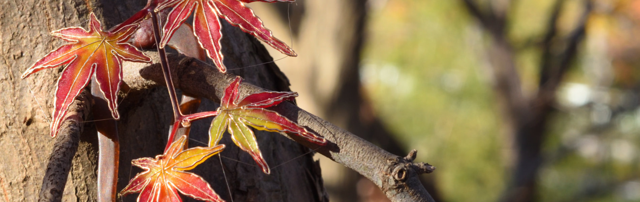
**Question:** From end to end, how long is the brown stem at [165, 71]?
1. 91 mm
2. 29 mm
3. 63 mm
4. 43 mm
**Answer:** 3

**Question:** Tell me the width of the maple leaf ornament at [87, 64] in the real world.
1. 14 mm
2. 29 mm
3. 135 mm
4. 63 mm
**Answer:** 4

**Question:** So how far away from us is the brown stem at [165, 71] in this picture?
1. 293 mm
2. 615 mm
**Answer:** 1

